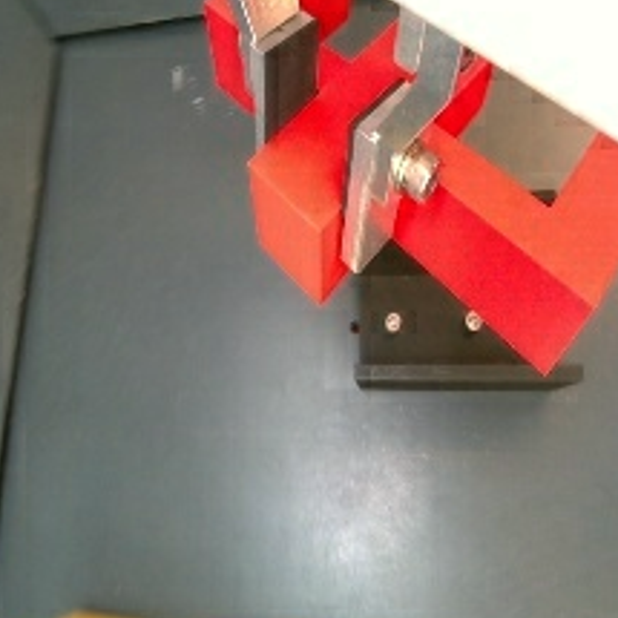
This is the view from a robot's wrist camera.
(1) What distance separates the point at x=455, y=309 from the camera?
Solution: About 30.1 centimetres
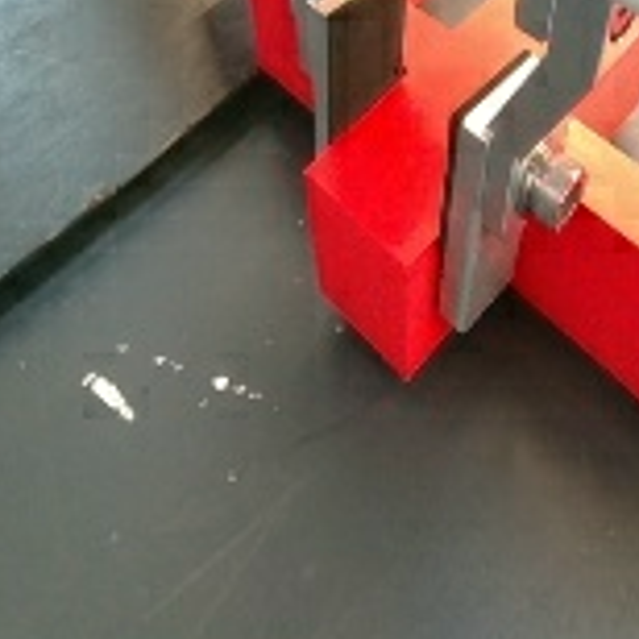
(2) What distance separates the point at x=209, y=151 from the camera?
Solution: About 20.5 centimetres
